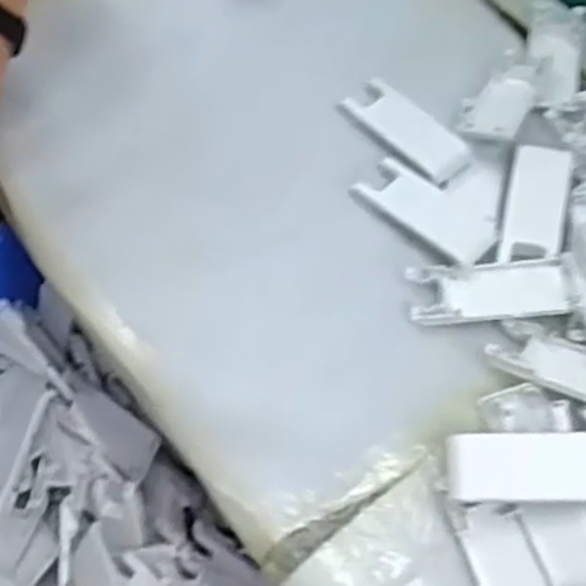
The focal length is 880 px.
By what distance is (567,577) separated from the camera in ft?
1.582

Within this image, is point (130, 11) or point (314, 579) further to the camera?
point (130, 11)

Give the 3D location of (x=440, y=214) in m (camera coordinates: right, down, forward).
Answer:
(0.101, -0.054, 0.606)

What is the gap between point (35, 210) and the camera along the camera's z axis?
0.611 meters

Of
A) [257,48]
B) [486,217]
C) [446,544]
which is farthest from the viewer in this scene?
[257,48]

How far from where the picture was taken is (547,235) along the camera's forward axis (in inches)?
23.34

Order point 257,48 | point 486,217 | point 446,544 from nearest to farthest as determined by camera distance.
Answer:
point 446,544
point 486,217
point 257,48

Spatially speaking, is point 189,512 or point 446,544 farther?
point 189,512

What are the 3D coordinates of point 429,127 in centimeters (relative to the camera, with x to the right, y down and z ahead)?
(10.0, -12.1, 63.8)

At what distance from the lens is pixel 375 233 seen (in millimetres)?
638

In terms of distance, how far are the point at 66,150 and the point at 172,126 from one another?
0.265 ft

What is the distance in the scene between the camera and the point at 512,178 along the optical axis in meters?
0.610

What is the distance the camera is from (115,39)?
659 mm

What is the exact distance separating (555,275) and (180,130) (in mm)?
287

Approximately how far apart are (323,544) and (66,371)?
0.279 m

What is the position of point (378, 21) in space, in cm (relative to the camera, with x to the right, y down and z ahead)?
(6.8, -21.3, 68.0)

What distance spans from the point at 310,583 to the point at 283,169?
294mm

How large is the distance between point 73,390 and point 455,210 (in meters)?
0.323

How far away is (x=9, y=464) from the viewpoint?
674 mm

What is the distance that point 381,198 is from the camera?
23.98 inches

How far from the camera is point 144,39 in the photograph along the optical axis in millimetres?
664

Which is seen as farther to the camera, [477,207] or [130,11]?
[130,11]

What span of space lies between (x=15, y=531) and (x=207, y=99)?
0.356m
